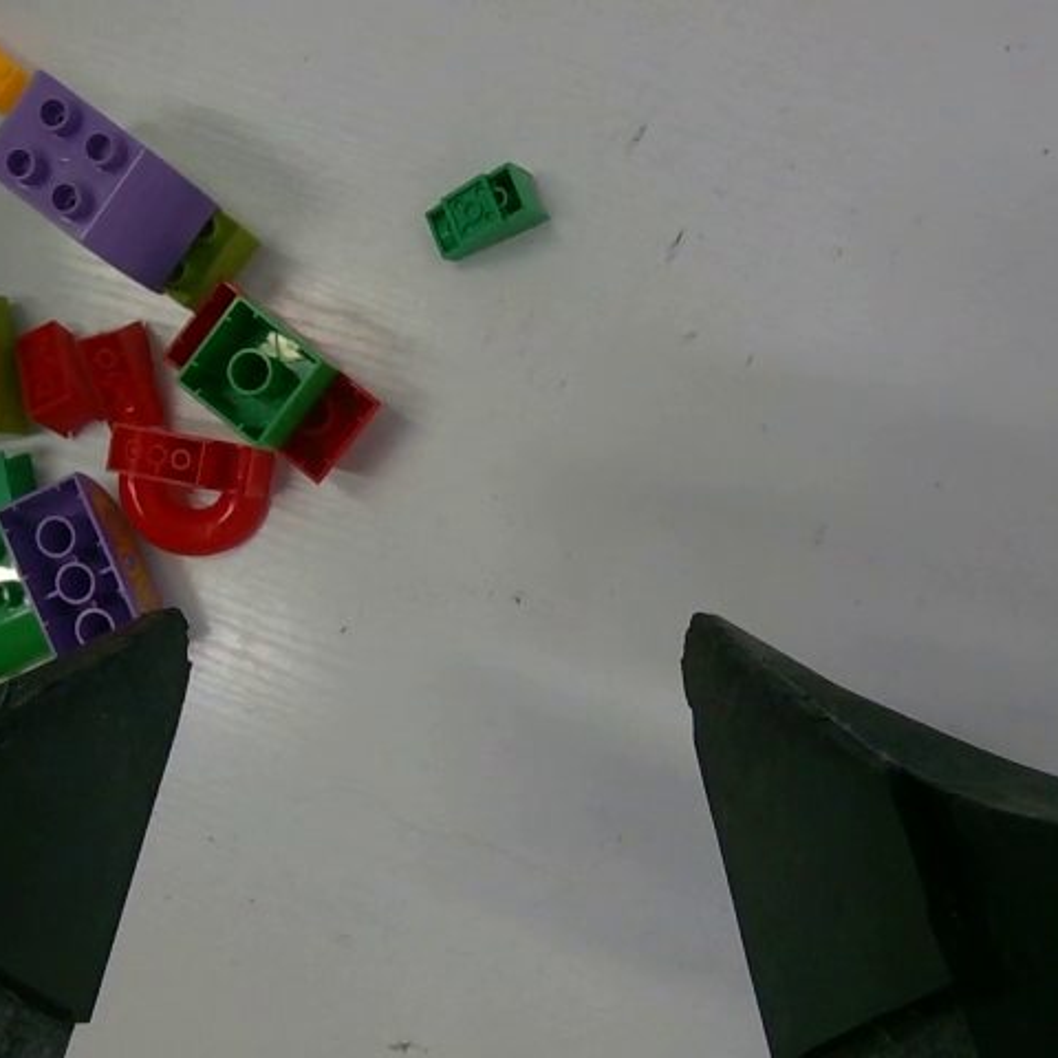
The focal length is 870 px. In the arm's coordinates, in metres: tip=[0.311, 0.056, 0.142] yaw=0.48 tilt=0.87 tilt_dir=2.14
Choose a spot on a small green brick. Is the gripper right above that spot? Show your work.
Small green brick: pixel (497, 208)
Going straight down, the gripper lands at: (495, 576)
Offset right in the picture ≈ 0.002 m
Offset up in the picture ≈ 0.112 m
Picture right, in the arm's axes = (cos(yaw), sin(yaw)) = (cos(0.48), sin(0.48)) = (0.887, 0.462)
Picture up, in the arm's axes = (-sin(yaw), cos(yaw)) = (-0.462, 0.887)
Move = offset right × picture right + offset up × picture up = 0.002 × (0.887, 0.462) + 0.112 × (-0.462, 0.887) = (-0.050, 0.100) m
New position = tip + move = (0.311, 0.056) + (-0.050, 0.100) = (0.261, 0.156) m
Length of the move = √((-0.050)² + 0.100²) = 0.112 m
Lined up (within 0.02 m)? 0.112 ≥ 0.02, so no
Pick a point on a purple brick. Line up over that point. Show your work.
Purple brick: pixel (56, 153)
Going straight down, the gripper lands at: (495, 576)
Offset right in the picture ≈ -0.114 m
Offset up in the picture ≈ 0.117 m
Picture right, in the arm's axes = (cos(yaw), sin(yaw)) = (cos(0.48), sin(0.48)) = (0.887, 0.462)
Picture up, in the arm's axes = (-sin(yaw), cos(yaw)) = (-0.462, 0.887)
Move = offset right × picture right + offset up × picture up = -0.114 × (0.887, 0.462) + 0.117 × (-0.462, 0.887) = (-0.155, 0.051) m
New position = tip + move = (0.311, 0.056) + (-0.155, 0.051) = (0.156, 0.107) m
Length of the move = √((-0.155)² + 0.051²) = 0.163 m
Lined up to begin with (within 0.02 m)? 0.163 ≥ 0.02, so no
